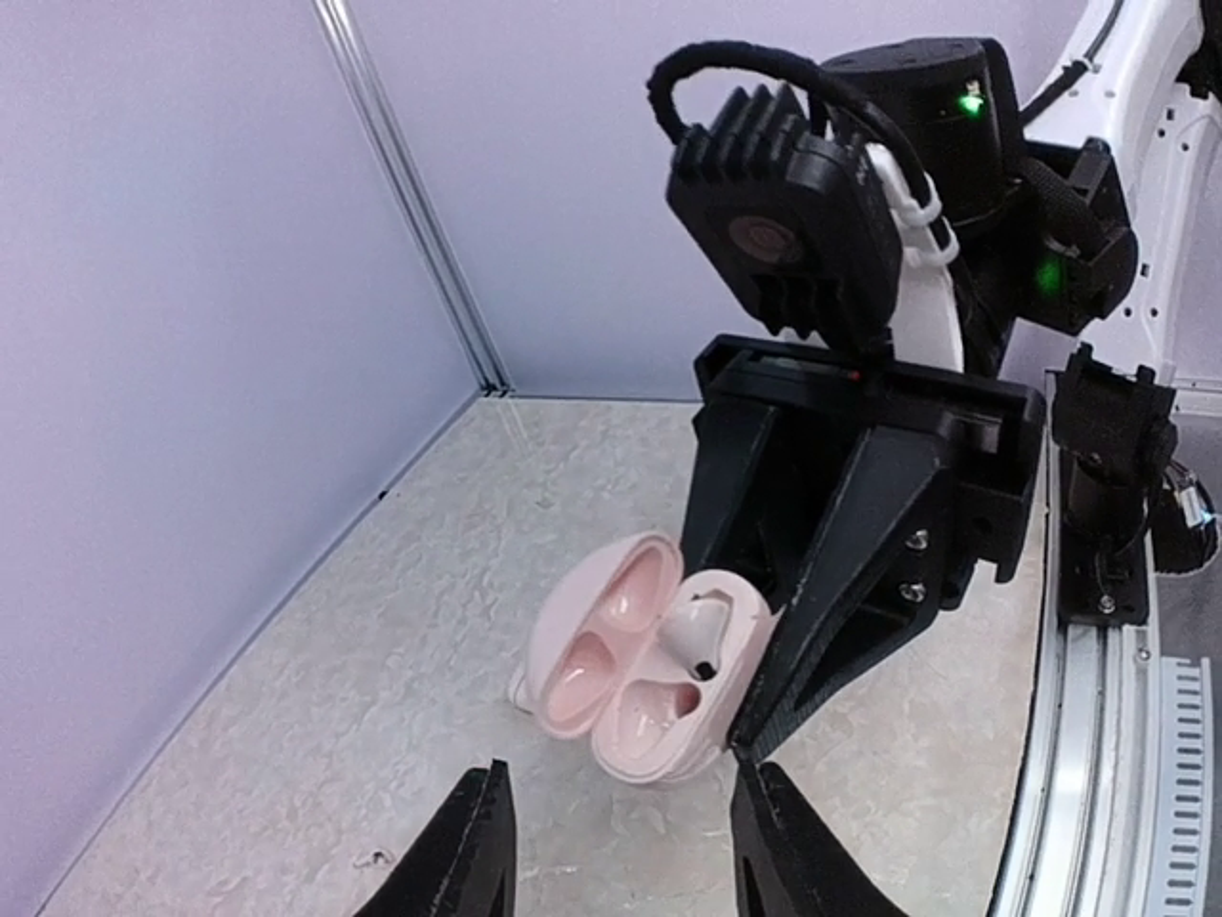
need distance the charging case at pixel column 600, row 679 to the lid at pixel column 596, row 621
Measure in centimeters. Answer: Somewhere around 1.2 cm.
Set the gripper width for the earbud at pixel column 694, row 629: how wide is it? Measure in centimeters. Answer: It's about 1.3 cm across.
distance camera the earbud at pixel column 694, row 629
Measure in centimeters. Answer: Close to 13.2 cm.
